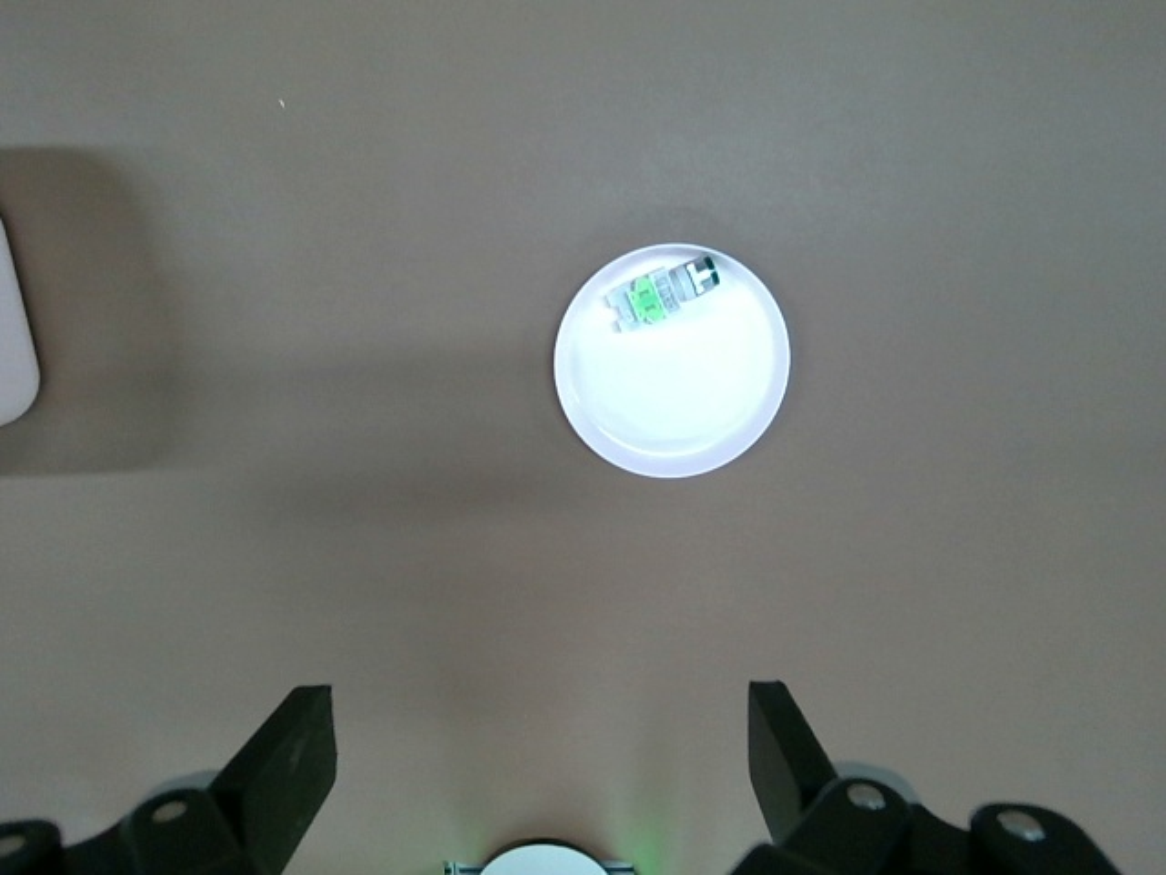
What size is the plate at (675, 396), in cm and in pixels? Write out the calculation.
Actual span ≈ 18.5 cm
Edge pixels: (554, 360), (789, 360)
Apparent span = 789 − 554 = 235 px
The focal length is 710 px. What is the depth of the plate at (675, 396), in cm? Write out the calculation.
Depth = focal length × actual span ÷ apparent span = 710 × 18.5 ÷ 235 = 55.9 cm
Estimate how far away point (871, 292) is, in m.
0.55
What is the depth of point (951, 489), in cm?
59.2
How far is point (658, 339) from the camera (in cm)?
56.1
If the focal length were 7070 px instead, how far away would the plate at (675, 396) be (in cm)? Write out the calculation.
Depth = focal length × actual span ÷ apparent span = 7070 × 18.5 ÷ 235 = 556.6 cm
